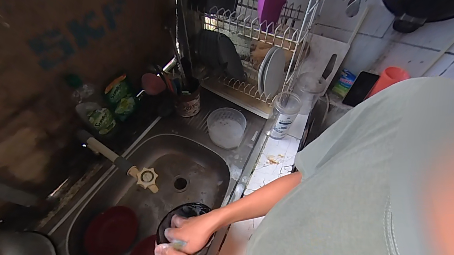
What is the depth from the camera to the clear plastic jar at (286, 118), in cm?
70.0
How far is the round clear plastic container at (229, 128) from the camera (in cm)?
73.3
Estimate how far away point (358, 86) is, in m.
0.837
